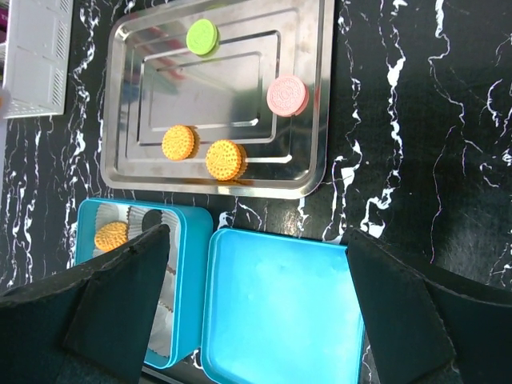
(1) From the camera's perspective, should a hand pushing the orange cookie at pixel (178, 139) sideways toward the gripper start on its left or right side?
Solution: left
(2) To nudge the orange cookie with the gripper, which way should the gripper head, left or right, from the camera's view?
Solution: left
